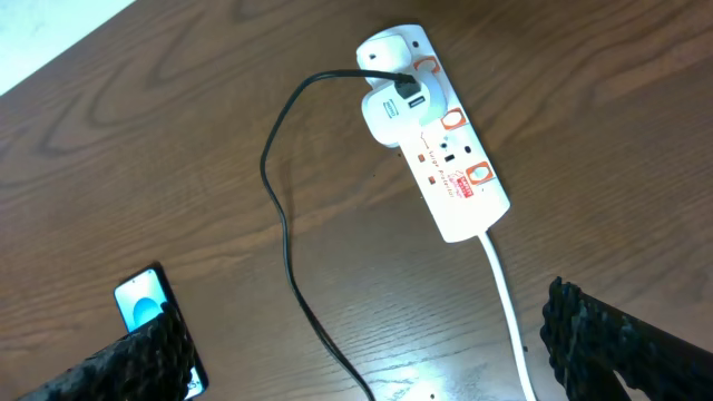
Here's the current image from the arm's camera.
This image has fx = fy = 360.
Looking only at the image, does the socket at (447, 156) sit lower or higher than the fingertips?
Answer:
higher
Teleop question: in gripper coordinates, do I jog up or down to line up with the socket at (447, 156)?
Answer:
down
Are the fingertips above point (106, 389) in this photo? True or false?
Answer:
true
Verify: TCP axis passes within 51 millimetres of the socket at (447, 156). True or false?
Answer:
false
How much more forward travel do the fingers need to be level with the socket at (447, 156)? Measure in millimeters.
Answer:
236
